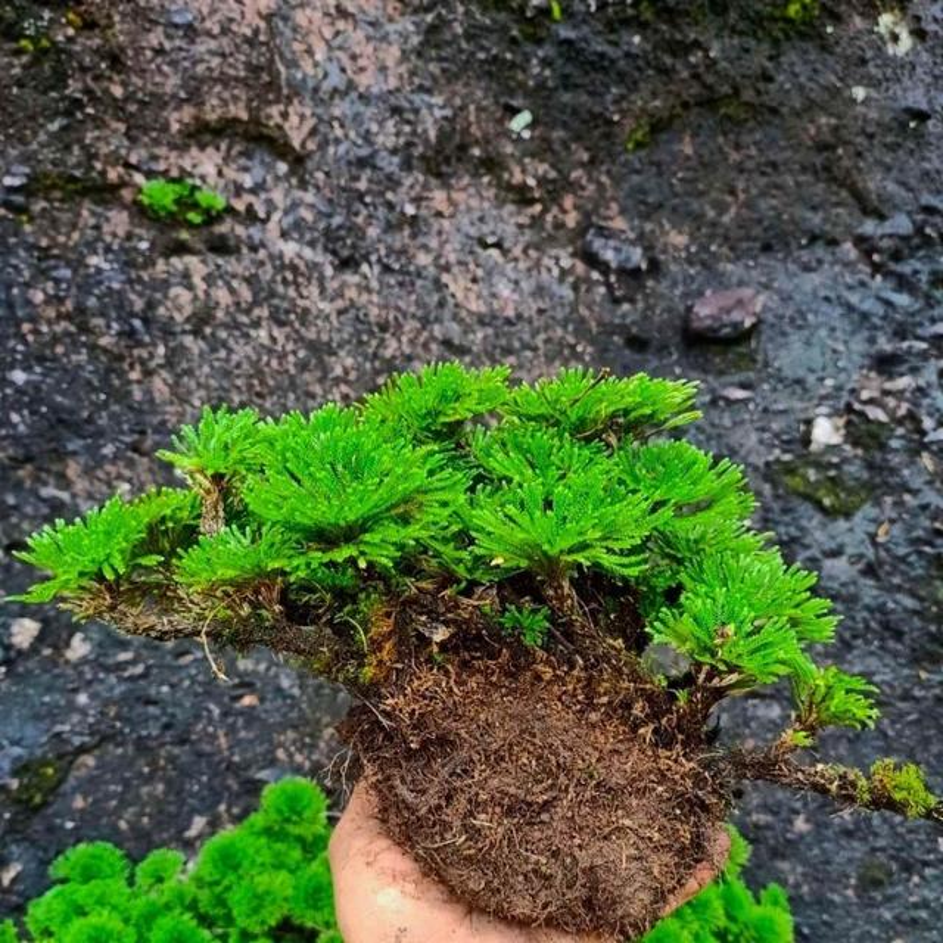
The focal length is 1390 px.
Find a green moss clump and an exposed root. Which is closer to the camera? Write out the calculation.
Green moss clump: pixel (181, 201), depth ≈ 86.8 cm
Exposed root: pixel (540, 791), depth ≈ 56.1 cm
Comparison: 56.1 < 86.8
Closer: exposed root
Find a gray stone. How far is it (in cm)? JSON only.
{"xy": [725, 314], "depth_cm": 93.1}
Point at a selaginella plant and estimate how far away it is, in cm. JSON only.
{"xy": [501, 622], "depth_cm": 59.2}
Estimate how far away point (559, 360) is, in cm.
94.1
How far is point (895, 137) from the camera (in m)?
0.923
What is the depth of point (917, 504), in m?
0.909
